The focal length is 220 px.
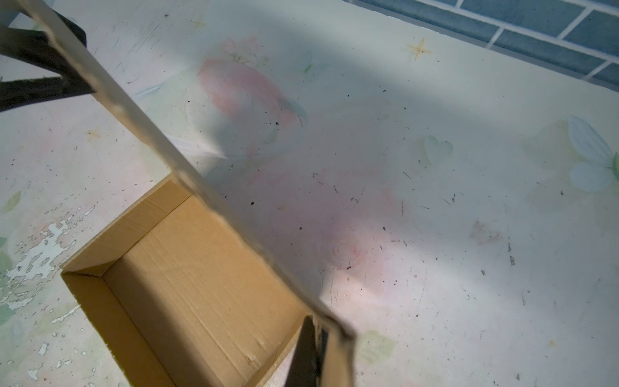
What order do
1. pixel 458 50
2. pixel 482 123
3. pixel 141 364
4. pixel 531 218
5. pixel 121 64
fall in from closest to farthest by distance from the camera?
pixel 141 364 → pixel 531 218 → pixel 482 123 → pixel 458 50 → pixel 121 64

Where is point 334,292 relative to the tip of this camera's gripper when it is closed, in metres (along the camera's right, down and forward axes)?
(0.023, 0.042, 0.144)

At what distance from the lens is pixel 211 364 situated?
224 millimetres

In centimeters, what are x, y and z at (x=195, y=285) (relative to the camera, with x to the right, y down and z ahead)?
(-13.2, 8.6, 24.2)

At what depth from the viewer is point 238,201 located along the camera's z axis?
271 millimetres

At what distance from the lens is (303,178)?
27.1 cm

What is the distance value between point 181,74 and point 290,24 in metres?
0.177

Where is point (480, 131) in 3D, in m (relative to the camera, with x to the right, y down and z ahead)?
(0.200, -0.081, 0.265)

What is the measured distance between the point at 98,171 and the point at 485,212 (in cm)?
49.2

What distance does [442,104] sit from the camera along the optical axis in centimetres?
27.7

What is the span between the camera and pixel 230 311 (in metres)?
0.234

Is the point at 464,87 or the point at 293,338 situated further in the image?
the point at 464,87

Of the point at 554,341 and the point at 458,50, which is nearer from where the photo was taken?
the point at 554,341

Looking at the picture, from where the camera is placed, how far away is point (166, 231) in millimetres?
258

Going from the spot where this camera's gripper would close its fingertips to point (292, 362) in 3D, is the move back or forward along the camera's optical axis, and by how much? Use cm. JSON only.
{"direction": "back", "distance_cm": 2.5}

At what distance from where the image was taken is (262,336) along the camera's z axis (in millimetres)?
227

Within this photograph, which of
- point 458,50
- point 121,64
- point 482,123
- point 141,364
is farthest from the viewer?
point 121,64

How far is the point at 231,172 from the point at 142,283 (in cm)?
15.3

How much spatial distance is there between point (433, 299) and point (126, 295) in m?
0.337

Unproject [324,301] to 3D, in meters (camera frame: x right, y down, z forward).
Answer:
(0.010, 0.101, 0.237)

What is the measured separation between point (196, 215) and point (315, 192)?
145mm

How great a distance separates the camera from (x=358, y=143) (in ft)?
0.901

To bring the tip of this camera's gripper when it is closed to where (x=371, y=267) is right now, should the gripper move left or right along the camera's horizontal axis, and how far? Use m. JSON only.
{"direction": "right", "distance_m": 0.063}

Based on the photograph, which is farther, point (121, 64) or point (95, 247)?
point (121, 64)

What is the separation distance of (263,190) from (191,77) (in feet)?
0.668

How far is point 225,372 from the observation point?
0.727ft

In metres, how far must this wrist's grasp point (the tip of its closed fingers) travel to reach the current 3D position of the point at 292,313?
0.151
